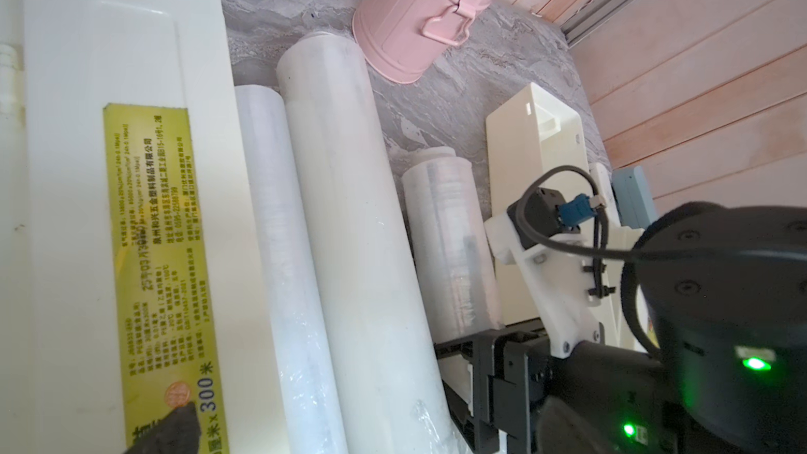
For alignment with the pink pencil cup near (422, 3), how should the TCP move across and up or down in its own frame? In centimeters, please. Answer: 4.5 centimeters to the right, 10.7 centimeters up
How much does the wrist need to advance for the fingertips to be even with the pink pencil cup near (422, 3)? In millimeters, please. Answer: roughly 262 millimeters
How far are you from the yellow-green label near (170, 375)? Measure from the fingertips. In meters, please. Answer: roughly 0.074 meters
